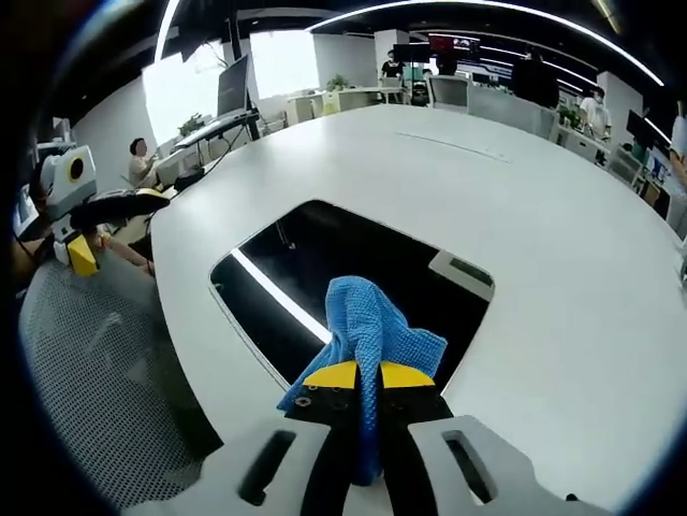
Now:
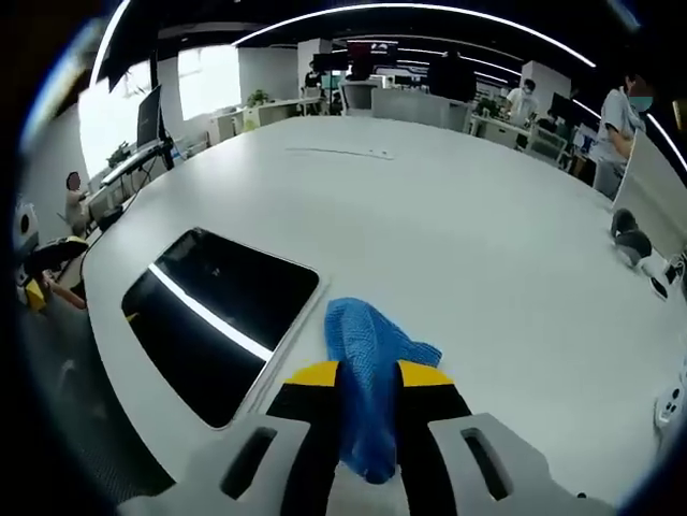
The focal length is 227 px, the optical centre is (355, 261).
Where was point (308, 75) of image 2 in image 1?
[387, 65]
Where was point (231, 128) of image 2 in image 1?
[309, 110]
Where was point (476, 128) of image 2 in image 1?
[555, 136]
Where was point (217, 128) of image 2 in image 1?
[294, 109]
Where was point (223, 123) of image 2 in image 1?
[301, 104]
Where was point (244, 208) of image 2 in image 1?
[371, 187]
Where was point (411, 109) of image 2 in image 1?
[500, 110]
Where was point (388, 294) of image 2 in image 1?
[544, 305]
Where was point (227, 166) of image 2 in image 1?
[330, 141]
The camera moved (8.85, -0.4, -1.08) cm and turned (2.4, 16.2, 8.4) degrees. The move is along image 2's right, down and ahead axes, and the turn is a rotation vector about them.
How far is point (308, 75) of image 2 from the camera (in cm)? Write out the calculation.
Same point in image 1: (387, 65)
Lens distortion: too large to triangulate
Estimated depth ≈ 315.4 cm
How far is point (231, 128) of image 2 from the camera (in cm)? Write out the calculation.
Same point in image 1: (309, 110)
Lens distortion: too large to triangulate
Estimated depth ≈ 351.2 cm
